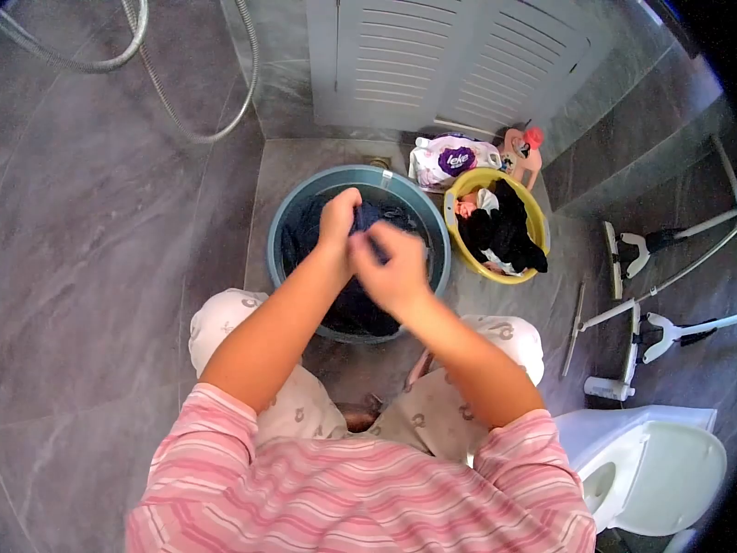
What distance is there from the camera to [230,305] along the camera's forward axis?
1.139 feet

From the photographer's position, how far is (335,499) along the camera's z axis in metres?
0.252

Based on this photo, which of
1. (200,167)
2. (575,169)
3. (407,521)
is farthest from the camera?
(575,169)

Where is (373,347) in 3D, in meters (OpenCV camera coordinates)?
(0.018, 0.212, 0.836)

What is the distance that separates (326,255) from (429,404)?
0.316 metres

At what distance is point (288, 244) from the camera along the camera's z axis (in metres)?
0.715

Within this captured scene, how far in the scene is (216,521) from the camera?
0.133m

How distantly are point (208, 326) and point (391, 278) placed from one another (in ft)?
0.810

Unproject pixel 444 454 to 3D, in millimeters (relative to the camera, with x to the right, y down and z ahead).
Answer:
(133, 285, 387)

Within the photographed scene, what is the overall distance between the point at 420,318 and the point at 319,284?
119 mm

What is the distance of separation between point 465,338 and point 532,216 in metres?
0.732

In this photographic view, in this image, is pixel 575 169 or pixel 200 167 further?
pixel 575 169

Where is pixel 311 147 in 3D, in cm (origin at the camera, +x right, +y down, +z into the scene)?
(-18.7, -44.9, 90.1)

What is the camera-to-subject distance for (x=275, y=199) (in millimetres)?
869

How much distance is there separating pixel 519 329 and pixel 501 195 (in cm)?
58.7

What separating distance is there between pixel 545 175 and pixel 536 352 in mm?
1043

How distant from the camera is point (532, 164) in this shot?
2.511 ft

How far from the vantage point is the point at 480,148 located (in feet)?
2.465

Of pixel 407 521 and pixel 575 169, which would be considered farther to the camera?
pixel 575 169

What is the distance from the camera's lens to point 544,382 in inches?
36.07

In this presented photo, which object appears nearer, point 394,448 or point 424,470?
point 424,470

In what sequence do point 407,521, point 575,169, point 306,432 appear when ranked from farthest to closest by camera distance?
point 575,169, point 306,432, point 407,521

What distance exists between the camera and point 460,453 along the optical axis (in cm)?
37.7
